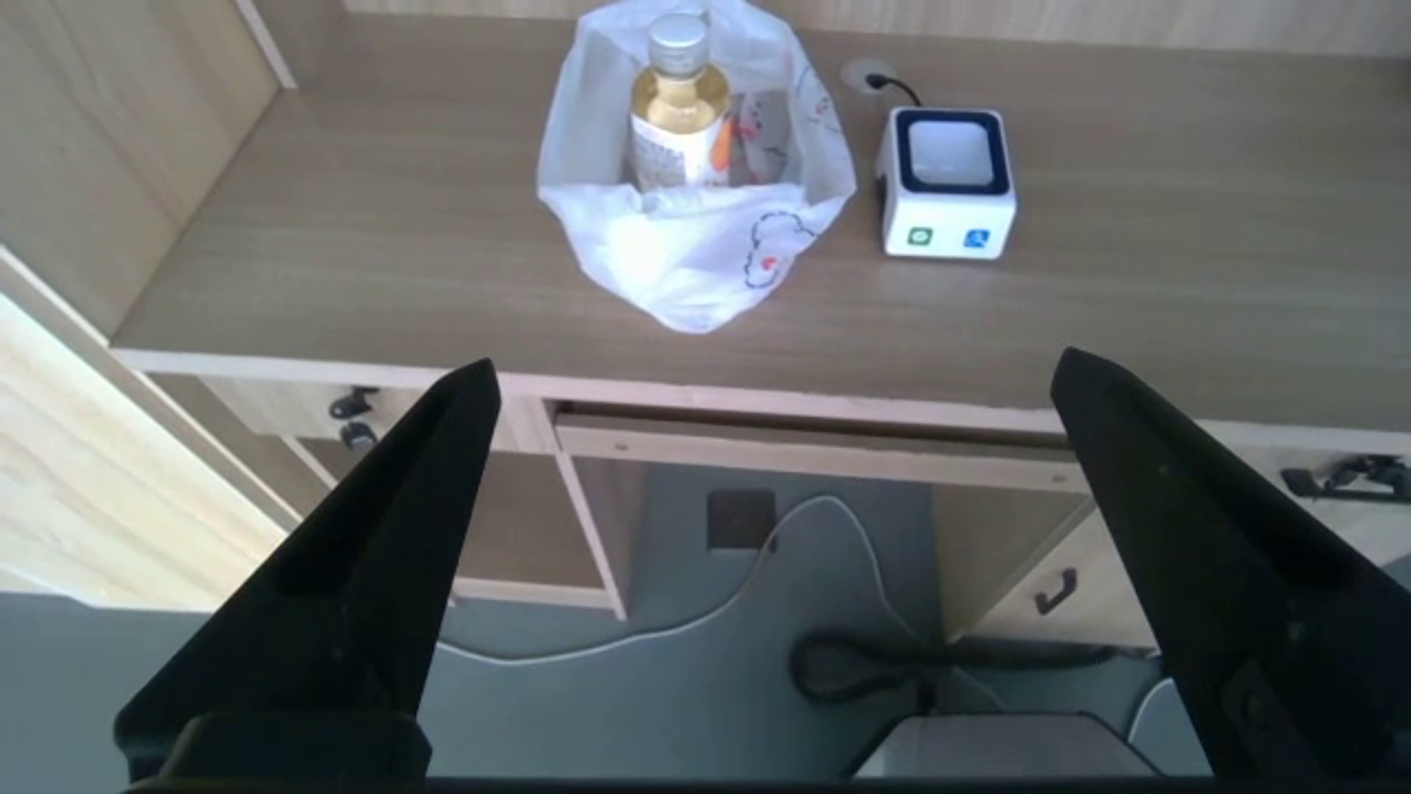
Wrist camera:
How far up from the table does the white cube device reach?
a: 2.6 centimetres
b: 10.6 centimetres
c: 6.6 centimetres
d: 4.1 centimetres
c
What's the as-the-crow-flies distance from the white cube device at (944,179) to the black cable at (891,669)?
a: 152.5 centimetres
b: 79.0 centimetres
b
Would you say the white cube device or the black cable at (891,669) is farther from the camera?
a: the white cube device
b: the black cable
b
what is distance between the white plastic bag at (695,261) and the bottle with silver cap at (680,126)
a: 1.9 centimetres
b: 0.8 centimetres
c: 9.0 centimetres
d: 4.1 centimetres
c
